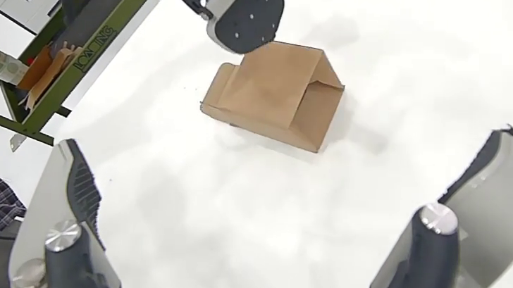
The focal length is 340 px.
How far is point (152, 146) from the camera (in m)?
0.48
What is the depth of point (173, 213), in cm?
42.0
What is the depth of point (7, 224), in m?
0.58
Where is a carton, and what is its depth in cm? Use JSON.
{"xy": [276, 91], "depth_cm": 31.2}
